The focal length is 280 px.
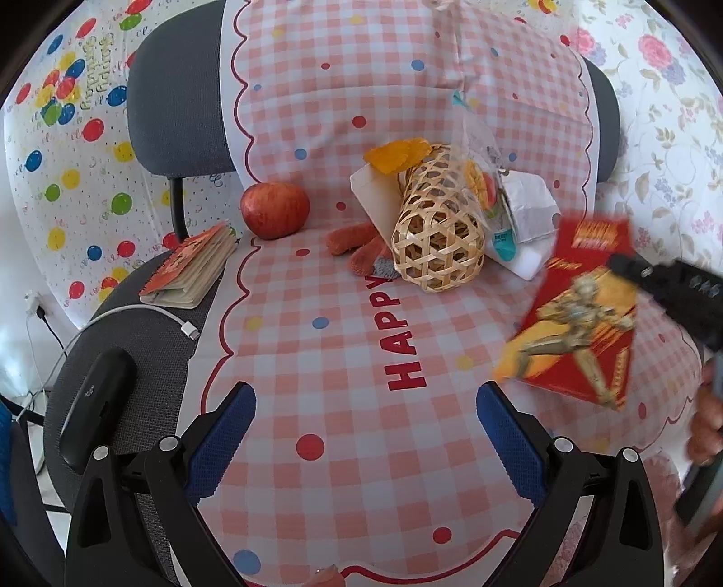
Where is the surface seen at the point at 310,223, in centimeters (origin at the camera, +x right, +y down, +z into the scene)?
(-6.9, -10.7, 33.8)

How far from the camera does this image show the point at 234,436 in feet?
0.279

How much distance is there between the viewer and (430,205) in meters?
0.179

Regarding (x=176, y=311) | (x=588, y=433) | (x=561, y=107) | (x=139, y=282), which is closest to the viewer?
(x=588, y=433)

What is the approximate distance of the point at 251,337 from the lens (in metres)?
0.192

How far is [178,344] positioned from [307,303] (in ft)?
0.363

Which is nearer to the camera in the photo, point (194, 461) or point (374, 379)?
point (194, 461)

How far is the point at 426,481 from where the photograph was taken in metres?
0.119

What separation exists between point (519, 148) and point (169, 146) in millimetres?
468

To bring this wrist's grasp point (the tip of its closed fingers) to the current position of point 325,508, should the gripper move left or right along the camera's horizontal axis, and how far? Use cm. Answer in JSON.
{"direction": "left", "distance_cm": 1.9}

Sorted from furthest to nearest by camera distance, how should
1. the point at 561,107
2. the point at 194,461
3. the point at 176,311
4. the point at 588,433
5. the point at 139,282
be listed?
1. the point at 561,107
2. the point at 139,282
3. the point at 176,311
4. the point at 588,433
5. the point at 194,461

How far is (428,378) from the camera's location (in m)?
0.163

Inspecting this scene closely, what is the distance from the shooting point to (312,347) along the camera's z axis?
7.29 inches

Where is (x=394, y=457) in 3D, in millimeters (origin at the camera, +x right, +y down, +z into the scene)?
(16, 78, 130)

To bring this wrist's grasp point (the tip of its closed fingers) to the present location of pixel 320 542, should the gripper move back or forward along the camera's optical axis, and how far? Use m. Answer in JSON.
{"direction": "back", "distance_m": 0.033}

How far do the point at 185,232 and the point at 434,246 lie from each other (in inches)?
13.44

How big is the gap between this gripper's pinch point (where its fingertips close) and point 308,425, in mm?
46

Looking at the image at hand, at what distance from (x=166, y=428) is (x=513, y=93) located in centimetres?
50.5

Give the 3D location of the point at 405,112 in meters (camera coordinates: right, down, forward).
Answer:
(0.046, -0.220, 0.254)

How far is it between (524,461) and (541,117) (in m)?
0.440

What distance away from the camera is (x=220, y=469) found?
7.0cm

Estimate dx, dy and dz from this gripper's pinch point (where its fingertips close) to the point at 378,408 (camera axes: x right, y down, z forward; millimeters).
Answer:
(8, 22, 21)

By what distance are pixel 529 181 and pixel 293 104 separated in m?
0.266

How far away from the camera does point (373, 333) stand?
19.2 centimetres

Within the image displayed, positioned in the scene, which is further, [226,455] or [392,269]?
[392,269]

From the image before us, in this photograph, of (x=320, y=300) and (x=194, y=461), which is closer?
(x=194, y=461)

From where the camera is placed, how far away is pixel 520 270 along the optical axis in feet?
0.736
